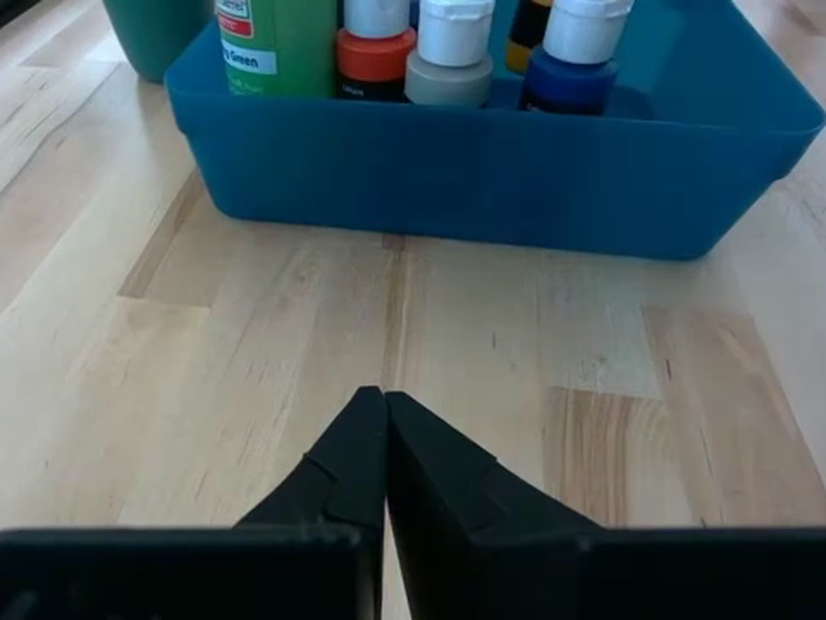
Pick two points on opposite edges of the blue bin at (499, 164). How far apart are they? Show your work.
Physical span: about 23.7 cm
Opposite edges: (181, 130), (821, 130)
Apparent span = 821 - 181 = 640 px
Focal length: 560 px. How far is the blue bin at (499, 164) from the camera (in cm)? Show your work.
Distance = focal length * physical span / apparent span = 560 * 23.7 / 640 = 20.7 cm
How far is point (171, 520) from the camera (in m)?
0.175
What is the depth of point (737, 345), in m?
0.216
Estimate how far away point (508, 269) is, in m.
0.247
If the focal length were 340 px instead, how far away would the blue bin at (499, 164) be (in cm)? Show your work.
Distance = focal length * physical span / apparent span = 340 * 23.7 / 640 = 12.6 cm
